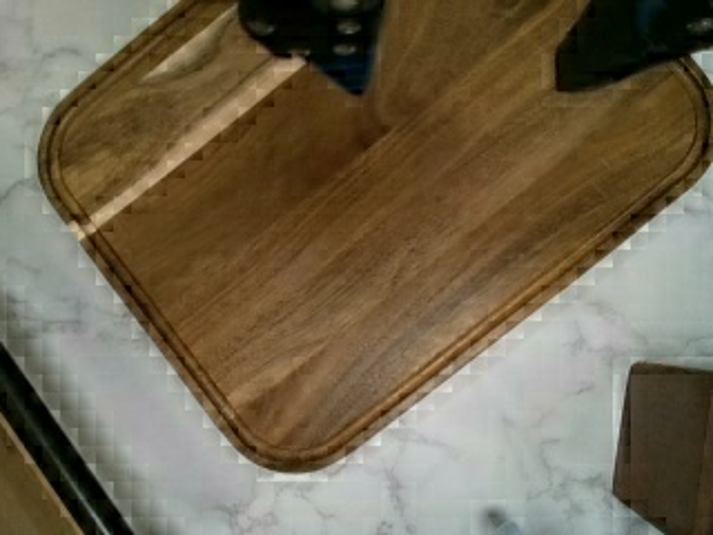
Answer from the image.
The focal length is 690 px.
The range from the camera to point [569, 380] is 45.7 centimeters.
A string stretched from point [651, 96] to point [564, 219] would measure 9.8 centimeters.
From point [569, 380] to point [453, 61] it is 22.4 centimeters.
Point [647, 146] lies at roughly 45.3 centimeters from the camera.
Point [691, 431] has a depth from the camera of 36.2 centimeters.
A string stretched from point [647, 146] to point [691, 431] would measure 18.7 centimeters.
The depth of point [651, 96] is 45.5 centimeters.
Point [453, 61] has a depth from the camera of 46.1 centimeters.
